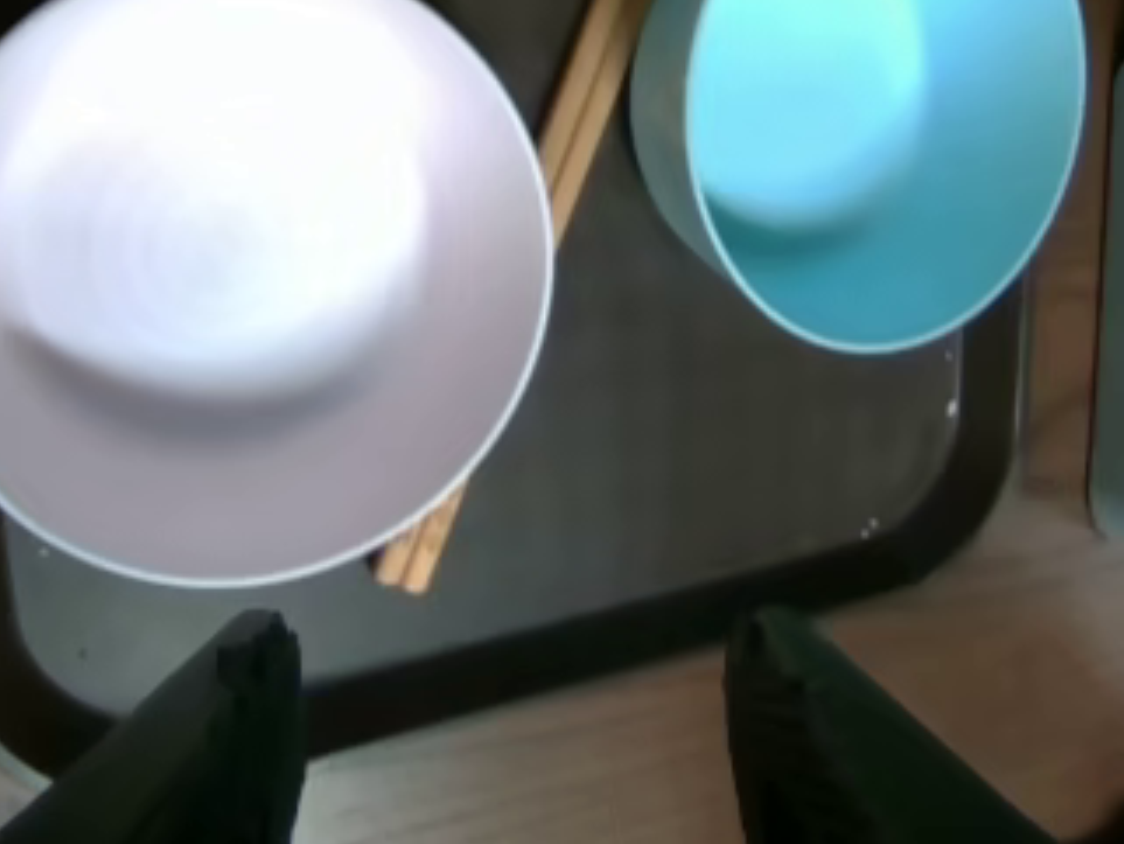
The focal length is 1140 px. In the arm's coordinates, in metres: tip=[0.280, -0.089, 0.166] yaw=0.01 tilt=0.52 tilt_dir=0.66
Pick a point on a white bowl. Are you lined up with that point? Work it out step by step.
White bowl: pixel (229, 243)
Where the gripper would land: (175, 310)
Offset right in the picture ≈ 0.012 m
Offset up in the picture ≈ 0.015 m
Picture right, in the arm's axes = (cos(yaw), sin(yaw)) = (cos(0.01), sin(0.01)) = (1.000, 0.010)
Picture up, in the arm's axes = (-sin(yaw), cos(yaw)) = (-0.010, 1.000)
Move = offset right × picture right + offset up × picture up = 0.012 × (1.000, 0.010) + 0.015 × (-0.010, 1.000) = (0.012, 0.015) m
Target = tip + move = (0.280, -0.089) + (0.012, 0.015) = (0.292, -0.074) m
Distance to move = √(0.012² + 0.015²) = 0.019 m
Lined up (within 0.02 m)? 0.019 < 0.02, so yes
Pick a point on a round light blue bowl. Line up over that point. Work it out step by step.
Round light blue bowl: pixel (859, 89)
Where the gripper would land: (175, 310)
Offset right in the picture ≈ 0.185 m
Offset up in the picture ≈ 0.051 m
Picture right, in the arm's axes = (cos(yaw), sin(yaw)) = (cos(0.01), sin(0.01)) = (1.000, 0.010)
Picture up, in the arm's axes = (-sin(yaw), cos(yaw)) = (-0.010, 1.000)
Move = offset right × picture right + offset up × picture up = 0.185 × (1.000, 0.010) + 0.051 × (-0.010, 1.000) = (0.184, 0.053) m
Target = tip + move = (0.280, -0.089) + (0.184, 0.053) = (0.464, -0.036) m
Distance to move = √(0.184² + 0.053²) = 0.191 m
Lined up already (within 0.02 m)? 0.191 ≥ 0.02, so no
